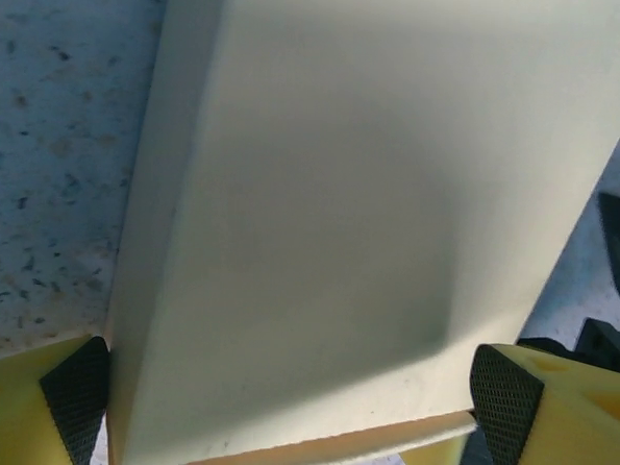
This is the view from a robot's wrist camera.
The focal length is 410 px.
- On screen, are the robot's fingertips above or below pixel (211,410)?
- above
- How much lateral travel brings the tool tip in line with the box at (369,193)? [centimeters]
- 1.5 cm to the right
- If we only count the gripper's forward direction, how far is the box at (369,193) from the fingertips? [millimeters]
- 6 mm
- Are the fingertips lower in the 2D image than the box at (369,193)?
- yes
